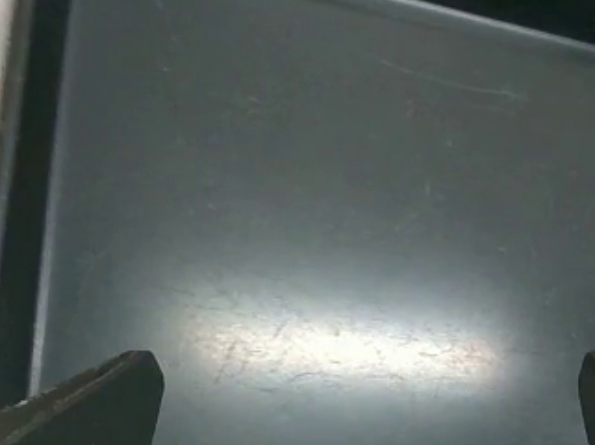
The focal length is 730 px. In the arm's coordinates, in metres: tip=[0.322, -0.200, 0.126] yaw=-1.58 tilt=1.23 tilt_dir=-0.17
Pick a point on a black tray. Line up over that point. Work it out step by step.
Black tray: pixel (349, 165)
Where the gripper would land: (243, 430)
Offset right in the picture: about 0.036 m
Offset up in the picture: about 0.105 m
Picture right, in the arm's axes = (cos(yaw), sin(yaw)) = (cos(-1.58), sin(-1.58)) = (-0.009, -1.000)
Picture up, in the arm's axes = (-sin(yaw), cos(yaw)) = (1.000, -0.009)
Move = offset right * picture right + offset up * picture up = 0.036 * (-0.009, -1.000) + 0.105 * (1.000, -0.009) = (0.105, -0.037) m
Goal = tip + move = (0.322, -0.200) + (0.105, -0.037) = (0.427, -0.237) m
Distance to move = sqrt(0.105^2 + (-0.037)^2) = 0.111 m
Lined up before moving (within 0.02 m)? 0.111 >= 0.02, so no
